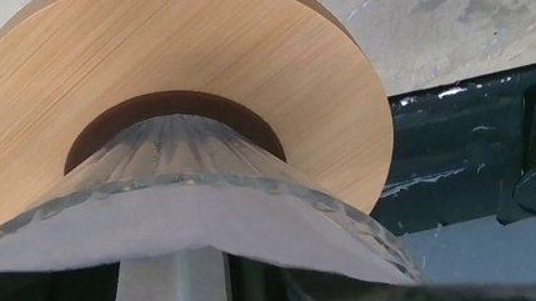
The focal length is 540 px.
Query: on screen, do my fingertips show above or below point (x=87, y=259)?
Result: above
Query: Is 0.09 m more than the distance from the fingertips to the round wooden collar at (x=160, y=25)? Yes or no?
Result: yes
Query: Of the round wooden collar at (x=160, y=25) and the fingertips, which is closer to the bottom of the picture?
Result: the fingertips
